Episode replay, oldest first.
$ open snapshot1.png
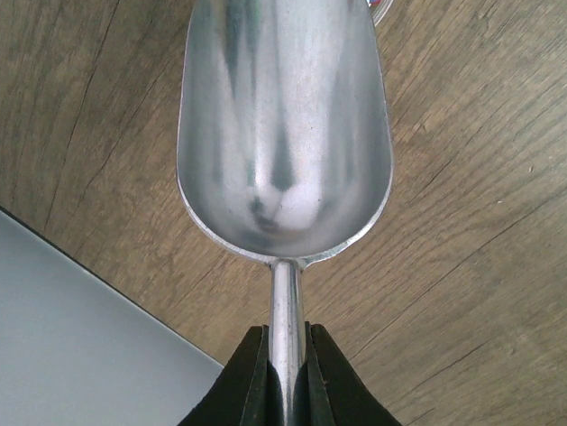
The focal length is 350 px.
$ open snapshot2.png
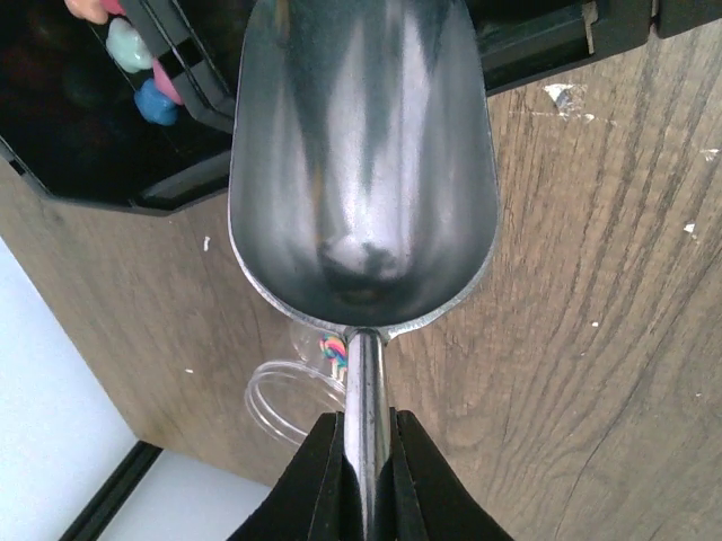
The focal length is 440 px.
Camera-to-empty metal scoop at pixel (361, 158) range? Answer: About 102 millimetres
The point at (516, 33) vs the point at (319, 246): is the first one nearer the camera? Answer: Nope
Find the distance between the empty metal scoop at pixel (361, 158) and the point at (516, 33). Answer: About 69 millimetres
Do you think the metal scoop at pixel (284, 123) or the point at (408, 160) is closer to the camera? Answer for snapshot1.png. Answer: The metal scoop at pixel (284, 123)
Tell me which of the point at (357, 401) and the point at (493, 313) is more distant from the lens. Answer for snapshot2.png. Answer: The point at (493, 313)
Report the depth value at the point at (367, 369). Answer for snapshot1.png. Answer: About 306 millimetres
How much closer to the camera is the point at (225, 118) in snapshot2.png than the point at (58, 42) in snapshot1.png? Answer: 99 millimetres
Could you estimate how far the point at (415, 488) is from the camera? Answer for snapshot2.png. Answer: About 61 millimetres
